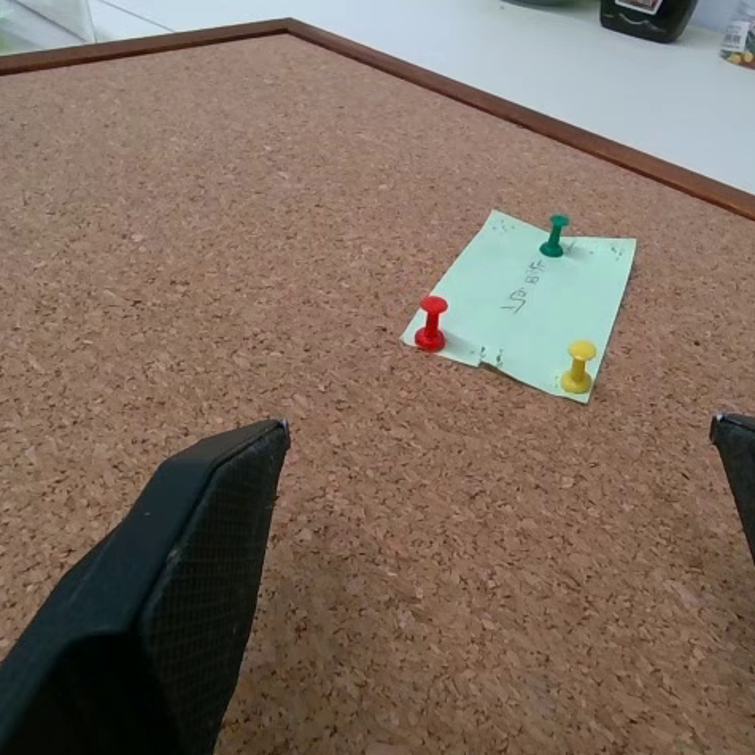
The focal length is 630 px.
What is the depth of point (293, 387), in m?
0.147
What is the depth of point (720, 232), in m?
0.231
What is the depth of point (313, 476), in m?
0.128
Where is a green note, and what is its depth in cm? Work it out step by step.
Pixel: (530, 302)
Endpoints: (445, 271), (614, 323)
Apparent size = sqrt((614 - 445)^2 + (323 - 271)^2) = 177 px
Real size ≈ 5.1 cm
Distance from the camera = focal length * real size / apparent size = 630 * 5.1 / 177 = 18.2 cm
